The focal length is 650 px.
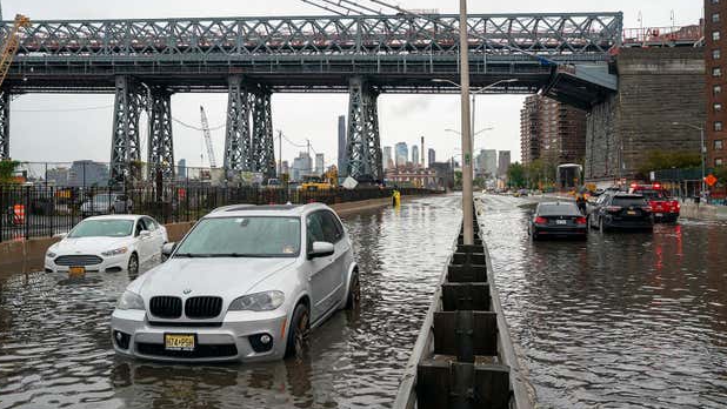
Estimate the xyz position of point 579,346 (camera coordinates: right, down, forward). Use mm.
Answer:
(2566, 1685, 7788)

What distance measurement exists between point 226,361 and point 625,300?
710cm

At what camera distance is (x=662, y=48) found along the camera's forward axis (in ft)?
260

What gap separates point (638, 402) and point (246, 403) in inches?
136

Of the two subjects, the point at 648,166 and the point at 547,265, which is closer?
the point at 547,265

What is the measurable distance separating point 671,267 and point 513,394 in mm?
12292

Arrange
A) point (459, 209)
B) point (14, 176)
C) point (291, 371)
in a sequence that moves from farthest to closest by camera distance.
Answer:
1. point (459, 209)
2. point (14, 176)
3. point (291, 371)

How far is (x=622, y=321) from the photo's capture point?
9203 millimetres

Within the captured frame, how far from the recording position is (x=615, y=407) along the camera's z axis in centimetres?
566

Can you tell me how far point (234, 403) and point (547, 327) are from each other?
4.75 m

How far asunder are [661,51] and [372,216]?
53283 mm

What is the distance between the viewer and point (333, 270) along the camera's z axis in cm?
910

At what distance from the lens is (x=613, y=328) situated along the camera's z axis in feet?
28.7

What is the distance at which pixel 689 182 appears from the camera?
2806 inches

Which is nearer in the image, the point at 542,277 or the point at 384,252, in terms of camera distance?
the point at 542,277

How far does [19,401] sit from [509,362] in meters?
4.39

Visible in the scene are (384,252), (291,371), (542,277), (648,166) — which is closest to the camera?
(291,371)

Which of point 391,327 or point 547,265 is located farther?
point 547,265

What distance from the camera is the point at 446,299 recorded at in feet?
27.0

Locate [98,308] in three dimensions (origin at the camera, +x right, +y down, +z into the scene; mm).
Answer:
(-4348, 1706, 10727)

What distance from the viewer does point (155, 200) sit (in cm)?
2801

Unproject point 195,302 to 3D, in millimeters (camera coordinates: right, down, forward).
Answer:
(-1714, 1004, 6692)

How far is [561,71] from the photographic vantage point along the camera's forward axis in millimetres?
72607
